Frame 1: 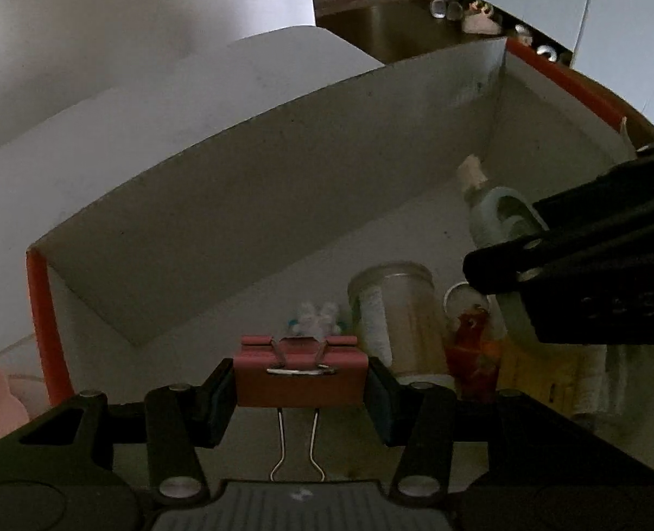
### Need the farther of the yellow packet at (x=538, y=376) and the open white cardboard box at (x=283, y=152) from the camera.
open white cardboard box

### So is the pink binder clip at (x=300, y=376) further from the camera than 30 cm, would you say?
No.

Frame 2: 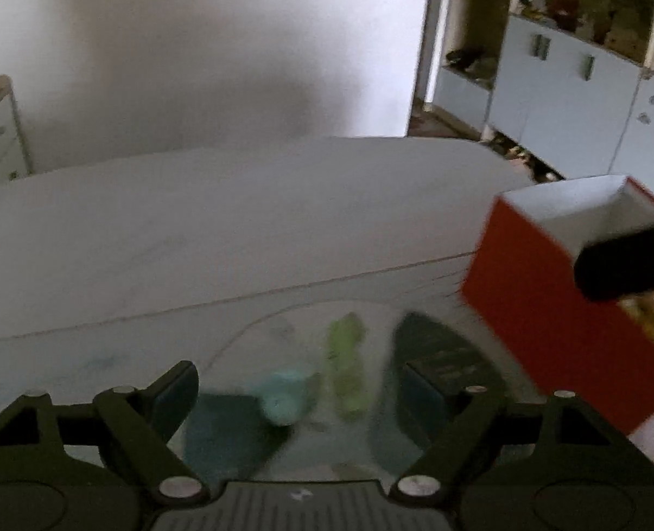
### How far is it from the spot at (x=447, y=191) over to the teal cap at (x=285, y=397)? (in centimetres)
37.4

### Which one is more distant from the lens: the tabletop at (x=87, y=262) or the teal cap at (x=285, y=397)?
tabletop

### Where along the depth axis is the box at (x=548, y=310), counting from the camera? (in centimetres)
25.9

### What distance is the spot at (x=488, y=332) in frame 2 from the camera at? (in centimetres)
32.0

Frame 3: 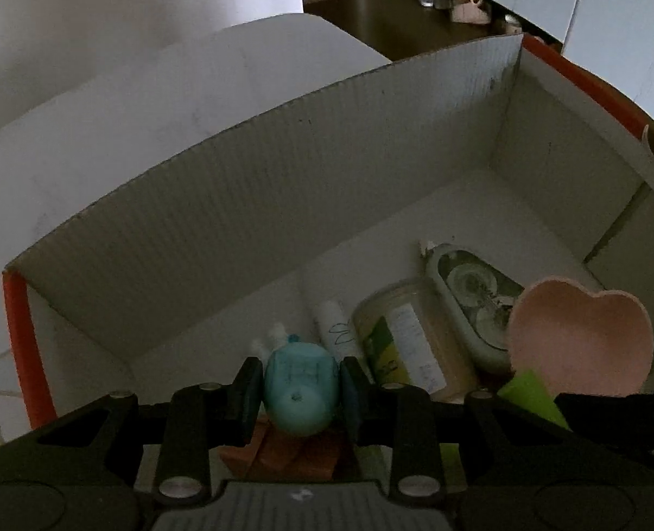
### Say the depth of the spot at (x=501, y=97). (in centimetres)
20.2

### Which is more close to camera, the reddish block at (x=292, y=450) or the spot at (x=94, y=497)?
spot at (x=94, y=497)

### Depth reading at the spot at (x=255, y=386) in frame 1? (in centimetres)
12.7

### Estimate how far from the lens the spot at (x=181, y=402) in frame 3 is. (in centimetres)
8.8

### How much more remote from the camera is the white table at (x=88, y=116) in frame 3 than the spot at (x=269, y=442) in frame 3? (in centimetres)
14.6

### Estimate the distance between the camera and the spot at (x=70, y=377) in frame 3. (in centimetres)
12.2

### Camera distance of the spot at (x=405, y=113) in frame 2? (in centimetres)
136.6

